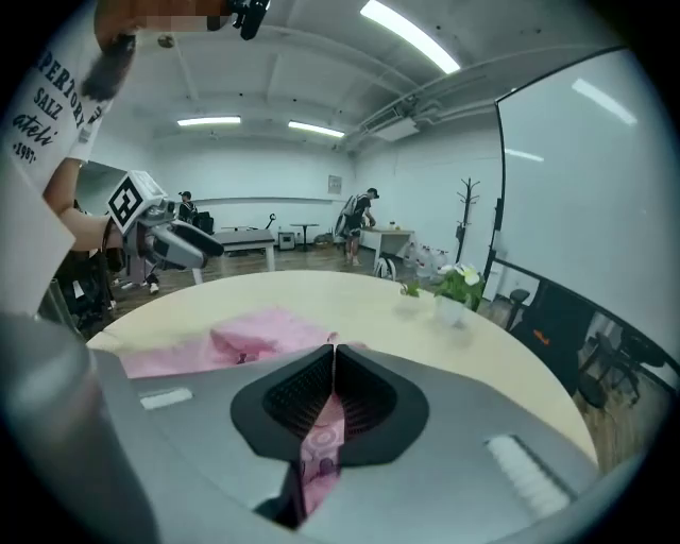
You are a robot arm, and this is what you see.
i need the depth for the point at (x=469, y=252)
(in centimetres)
211.8 centimetres
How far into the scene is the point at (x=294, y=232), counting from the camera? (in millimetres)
4636 millimetres
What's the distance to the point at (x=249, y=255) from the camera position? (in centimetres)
372.6 centimetres
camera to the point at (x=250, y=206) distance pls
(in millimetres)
3937 millimetres
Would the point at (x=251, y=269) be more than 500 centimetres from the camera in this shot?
nope
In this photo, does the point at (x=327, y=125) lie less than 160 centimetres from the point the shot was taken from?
nope
